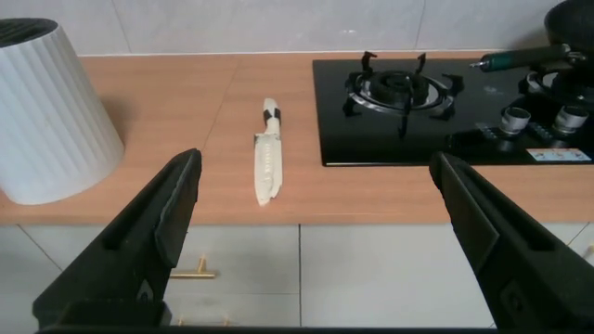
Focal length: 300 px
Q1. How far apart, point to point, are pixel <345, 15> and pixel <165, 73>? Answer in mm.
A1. 490 millimeters

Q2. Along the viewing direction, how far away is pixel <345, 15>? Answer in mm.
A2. 812 millimeters

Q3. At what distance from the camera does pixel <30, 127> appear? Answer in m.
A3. 0.354 meters

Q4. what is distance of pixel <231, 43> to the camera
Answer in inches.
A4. 33.6 inches

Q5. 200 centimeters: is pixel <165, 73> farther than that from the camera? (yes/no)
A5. No

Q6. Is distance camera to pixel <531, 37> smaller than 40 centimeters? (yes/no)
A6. No

